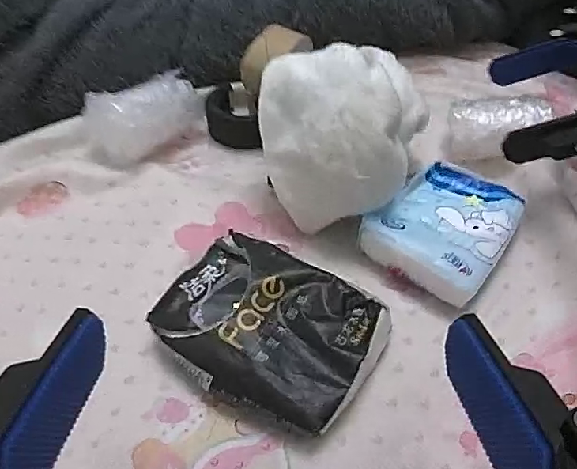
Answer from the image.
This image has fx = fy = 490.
Please tell me the depth of the point at x=544, y=238 as seen from the camera. Report lengths in inches.
8.3 in
Less than 3.2 in from the camera: is that where the black tissue packet at x=272, y=342 is? Write 1 for yes and 0 for no.
0
Tell me if the pink sheet at x=86, y=215 is beyond 5 in from the camera. Write 1 for yes and 0 for no.
1
Does the gap between the lens and the point at x=372, y=459 exceed 3 in? Write 1 for yes and 0 for no.
1
